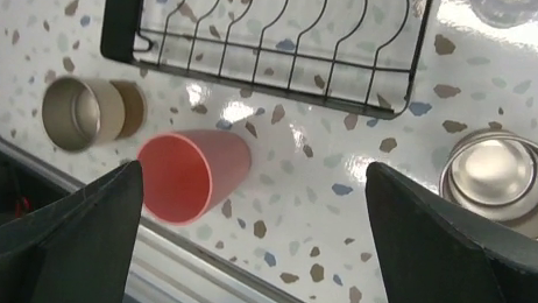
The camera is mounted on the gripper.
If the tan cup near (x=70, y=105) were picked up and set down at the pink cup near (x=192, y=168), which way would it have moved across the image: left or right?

Right

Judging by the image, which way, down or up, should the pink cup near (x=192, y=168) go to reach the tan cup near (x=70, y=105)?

Up

